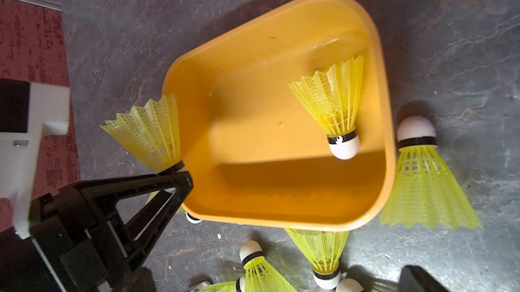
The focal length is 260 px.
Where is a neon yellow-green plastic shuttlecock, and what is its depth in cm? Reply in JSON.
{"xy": [427, 199], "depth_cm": 17.0}
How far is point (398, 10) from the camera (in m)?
0.216
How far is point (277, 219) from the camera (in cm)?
22.4
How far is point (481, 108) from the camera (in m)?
0.190
